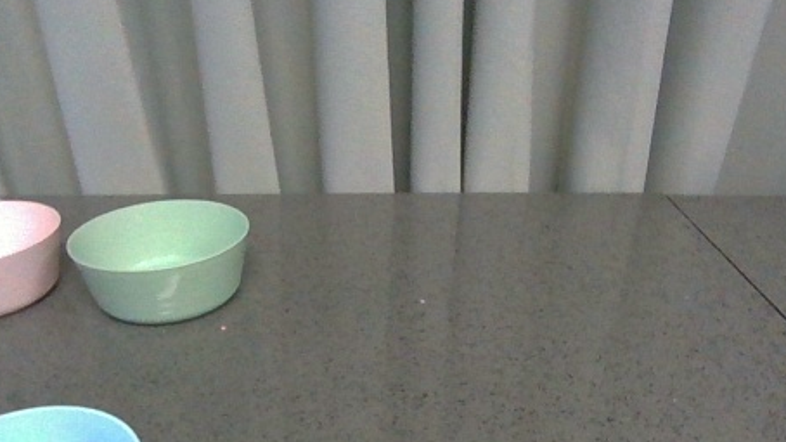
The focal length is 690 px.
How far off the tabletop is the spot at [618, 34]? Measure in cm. About 14 cm.
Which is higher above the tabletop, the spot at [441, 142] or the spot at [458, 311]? The spot at [441, 142].
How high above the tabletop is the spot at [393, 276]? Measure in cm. About 0 cm.
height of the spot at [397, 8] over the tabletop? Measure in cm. About 16 cm.
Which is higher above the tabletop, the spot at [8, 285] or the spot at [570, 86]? The spot at [570, 86].
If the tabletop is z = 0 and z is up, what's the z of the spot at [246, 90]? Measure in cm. About 9 cm.
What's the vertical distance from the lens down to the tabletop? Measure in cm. About 23 cm.
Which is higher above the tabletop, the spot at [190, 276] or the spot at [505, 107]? The spot at [505, 107].
